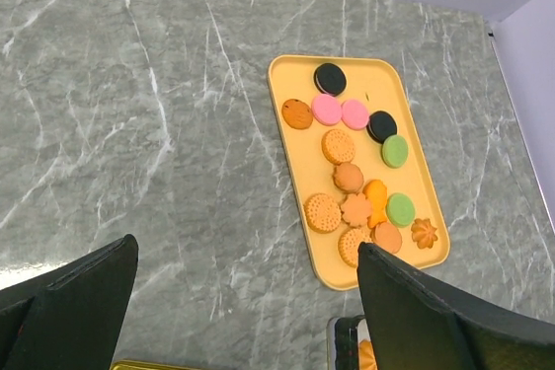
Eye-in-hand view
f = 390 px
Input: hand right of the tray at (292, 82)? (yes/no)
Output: no
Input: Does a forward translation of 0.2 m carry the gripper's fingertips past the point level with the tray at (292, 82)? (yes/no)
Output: no
